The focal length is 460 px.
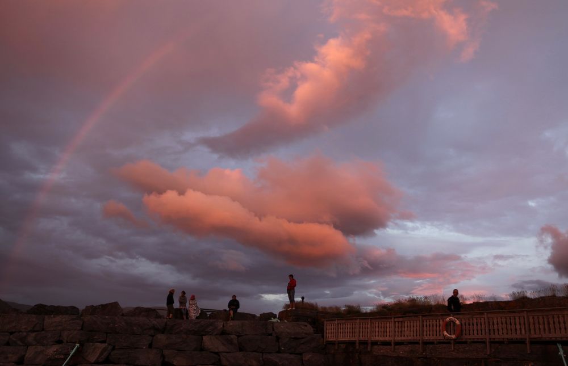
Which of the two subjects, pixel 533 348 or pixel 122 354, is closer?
pixel 533 348

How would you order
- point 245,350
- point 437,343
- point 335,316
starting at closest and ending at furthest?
point 437,343, point 245,350, point 335,316

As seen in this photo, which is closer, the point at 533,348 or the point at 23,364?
the point at 533,348

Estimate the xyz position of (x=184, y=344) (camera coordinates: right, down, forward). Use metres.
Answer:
(-4.84, 7.83, 22.23)

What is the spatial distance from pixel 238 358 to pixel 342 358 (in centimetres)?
527

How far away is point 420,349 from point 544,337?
528 centimetres

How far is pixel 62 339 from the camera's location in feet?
67.7

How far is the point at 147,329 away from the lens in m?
22.3

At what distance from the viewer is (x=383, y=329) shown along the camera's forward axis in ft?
70.9

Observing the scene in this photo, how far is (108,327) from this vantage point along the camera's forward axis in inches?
846

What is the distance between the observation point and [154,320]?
897 inches

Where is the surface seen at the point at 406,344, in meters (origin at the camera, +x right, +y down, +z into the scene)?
(5.66, 7.43, 21.09)

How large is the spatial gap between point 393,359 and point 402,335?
115cm

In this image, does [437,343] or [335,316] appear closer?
[437,343]

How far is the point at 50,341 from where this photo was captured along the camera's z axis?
20484 mm

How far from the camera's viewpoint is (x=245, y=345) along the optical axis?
23141 mm

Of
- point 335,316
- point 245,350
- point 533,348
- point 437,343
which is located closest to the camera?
point 533,348

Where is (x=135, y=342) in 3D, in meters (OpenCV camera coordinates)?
(-6.97, 7.49, 21.48)

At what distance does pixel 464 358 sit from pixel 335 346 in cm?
751

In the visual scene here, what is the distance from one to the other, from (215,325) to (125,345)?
14.4 ft

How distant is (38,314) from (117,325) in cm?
391

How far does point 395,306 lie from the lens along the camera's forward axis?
27.6 metres

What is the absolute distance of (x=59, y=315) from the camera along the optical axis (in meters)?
21.1
